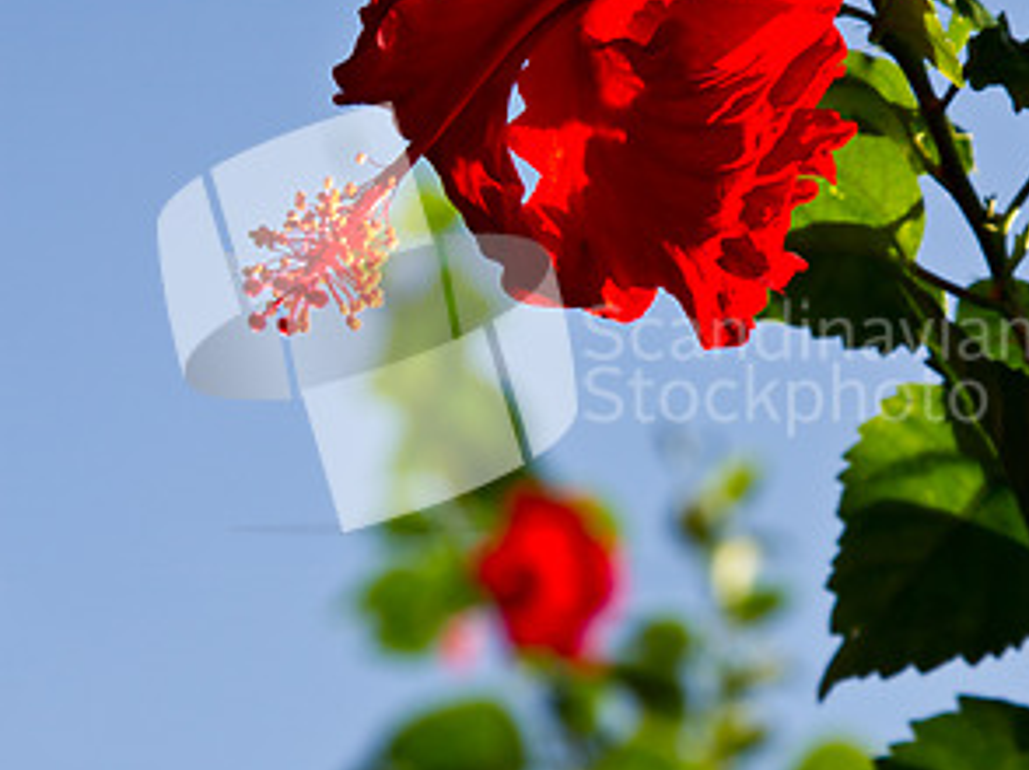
* **the small green leaflet at (x=932, y=547) depth (from camera):** 533 mm
